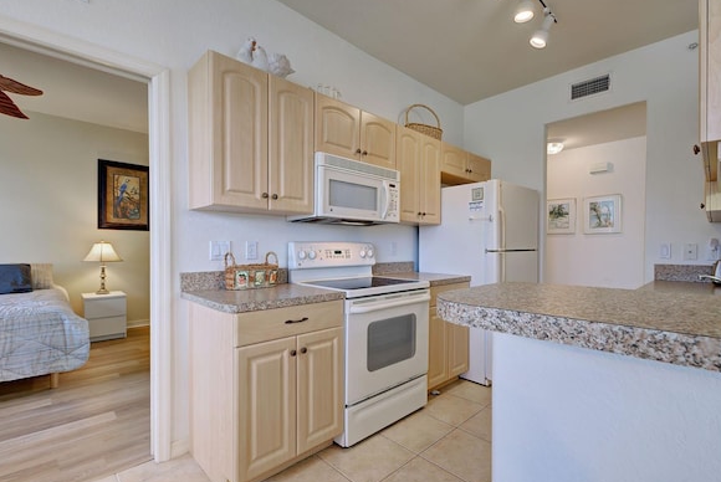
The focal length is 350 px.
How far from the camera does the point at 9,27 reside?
1.52 metres

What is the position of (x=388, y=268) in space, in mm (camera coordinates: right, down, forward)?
(251, 250, 3065)

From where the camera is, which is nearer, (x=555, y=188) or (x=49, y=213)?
(x=49, y=213)

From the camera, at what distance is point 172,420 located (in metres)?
1.90

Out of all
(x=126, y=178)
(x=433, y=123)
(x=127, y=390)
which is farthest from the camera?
(x=126, y=178)

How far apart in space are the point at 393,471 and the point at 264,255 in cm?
145

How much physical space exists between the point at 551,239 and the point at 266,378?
4.90m

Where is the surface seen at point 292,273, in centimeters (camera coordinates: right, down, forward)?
(-45, 22, 234)

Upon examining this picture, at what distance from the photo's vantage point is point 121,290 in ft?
15.1

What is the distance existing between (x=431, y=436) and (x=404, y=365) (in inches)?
17.2

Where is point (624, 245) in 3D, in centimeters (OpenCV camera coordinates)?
(346, 6, 447)

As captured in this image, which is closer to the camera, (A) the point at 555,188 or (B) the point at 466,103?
(B) the point at 466,103

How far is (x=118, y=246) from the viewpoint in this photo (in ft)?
15.1

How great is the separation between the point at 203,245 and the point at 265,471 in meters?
1.23

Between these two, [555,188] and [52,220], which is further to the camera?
[555,188]

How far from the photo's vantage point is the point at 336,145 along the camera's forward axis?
232 cm

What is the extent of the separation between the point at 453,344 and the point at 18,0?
10.4 feet

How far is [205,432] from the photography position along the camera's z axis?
1.74 meters

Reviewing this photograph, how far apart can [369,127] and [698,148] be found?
179 cm

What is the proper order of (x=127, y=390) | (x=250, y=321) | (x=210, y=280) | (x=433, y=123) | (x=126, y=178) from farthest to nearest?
(x=126, y=178) > (x=433, y=123) > (x=127, y=390) > (x=210, y=280) > (x=250, y=321)

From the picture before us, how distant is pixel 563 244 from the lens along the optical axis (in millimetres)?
5023

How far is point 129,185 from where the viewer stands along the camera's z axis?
4.61 m

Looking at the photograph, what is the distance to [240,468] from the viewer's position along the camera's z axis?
1.52 metres
